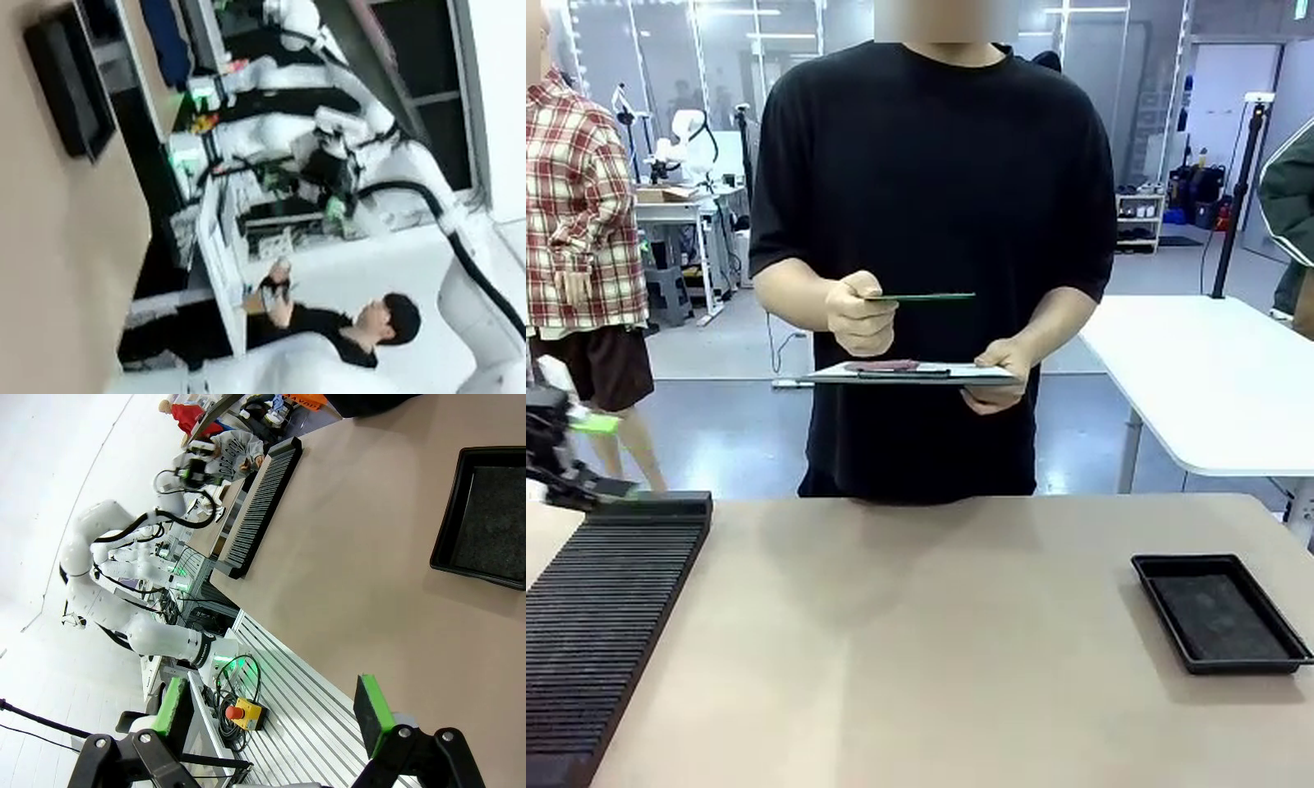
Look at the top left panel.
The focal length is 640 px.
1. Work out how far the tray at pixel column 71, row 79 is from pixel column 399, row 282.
405.3 cm
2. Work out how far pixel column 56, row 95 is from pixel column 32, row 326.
28.1 cm
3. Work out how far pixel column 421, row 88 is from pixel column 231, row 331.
337.3 cm
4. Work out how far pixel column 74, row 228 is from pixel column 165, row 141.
115.5 cm
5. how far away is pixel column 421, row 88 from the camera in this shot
489.7 cm
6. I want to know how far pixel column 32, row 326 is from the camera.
53.5 cm
